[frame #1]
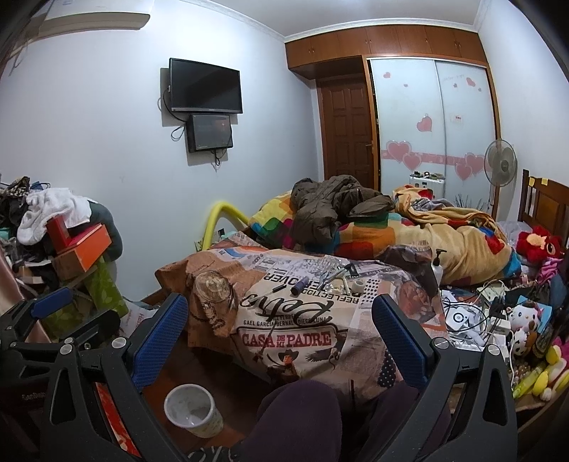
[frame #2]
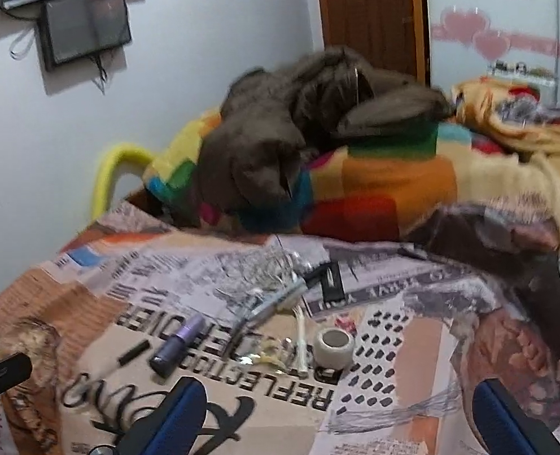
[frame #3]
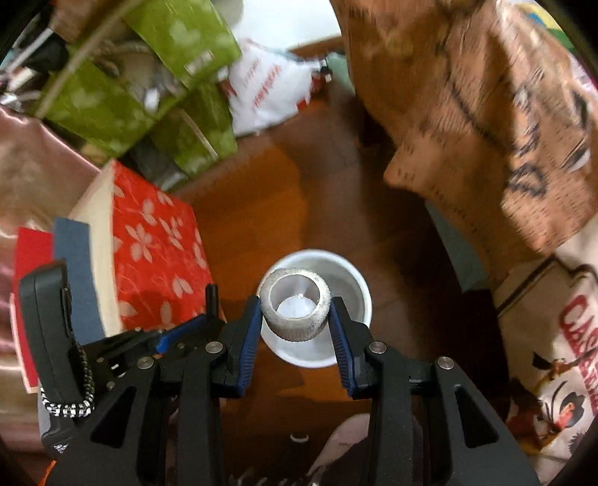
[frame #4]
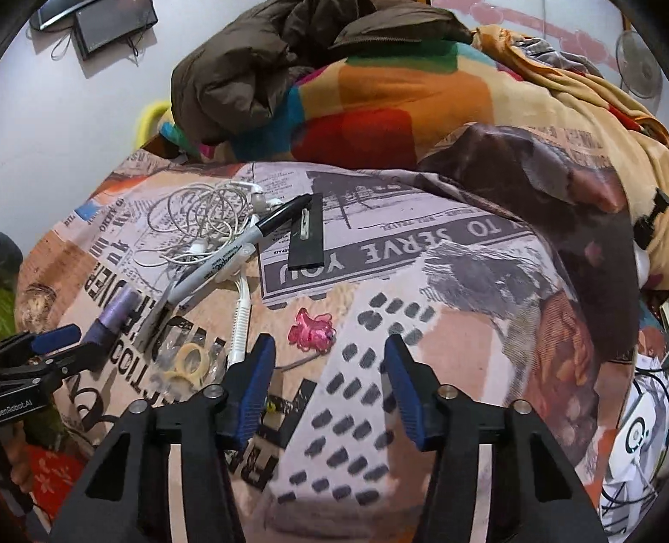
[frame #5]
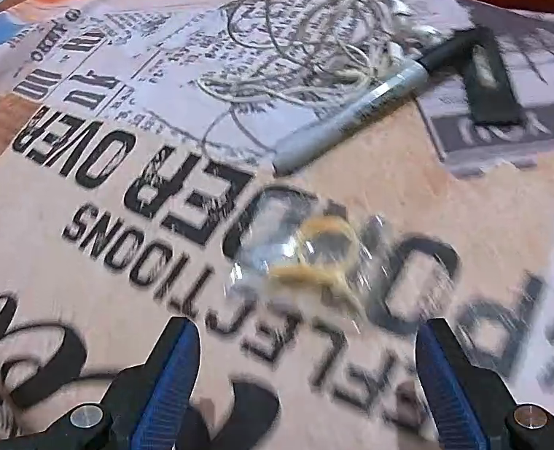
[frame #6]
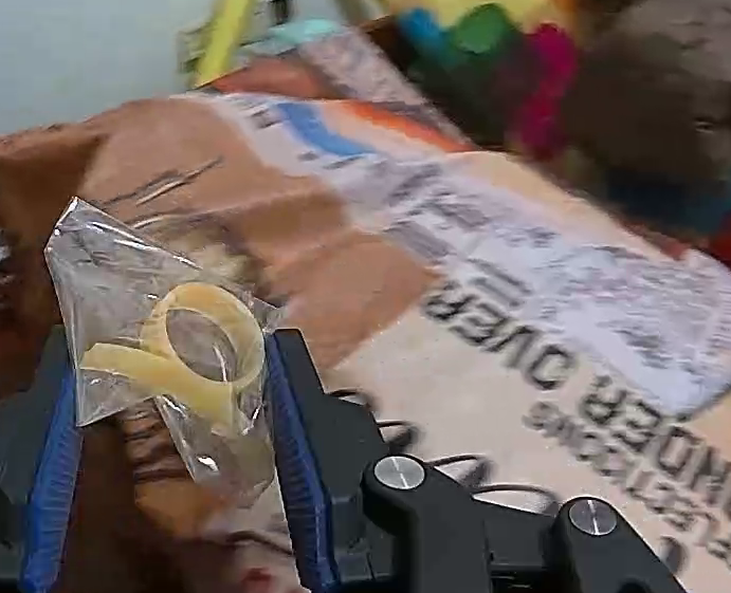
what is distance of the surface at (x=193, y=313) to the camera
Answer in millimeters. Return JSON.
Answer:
{"answer_mm": 132}
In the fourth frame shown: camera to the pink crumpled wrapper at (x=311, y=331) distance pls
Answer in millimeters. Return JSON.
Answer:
{"answer_mm": 150}
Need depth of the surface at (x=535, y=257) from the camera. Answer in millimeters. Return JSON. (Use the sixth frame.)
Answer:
{"answer_mm": 536}
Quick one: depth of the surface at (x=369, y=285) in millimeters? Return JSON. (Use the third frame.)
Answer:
{"answer_mm": 506}
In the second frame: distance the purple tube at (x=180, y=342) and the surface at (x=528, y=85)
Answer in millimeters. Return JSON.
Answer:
{"answer_mm": 1074}
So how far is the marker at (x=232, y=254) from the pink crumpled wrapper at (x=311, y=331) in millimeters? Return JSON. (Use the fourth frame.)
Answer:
{"answer_mm": 80}
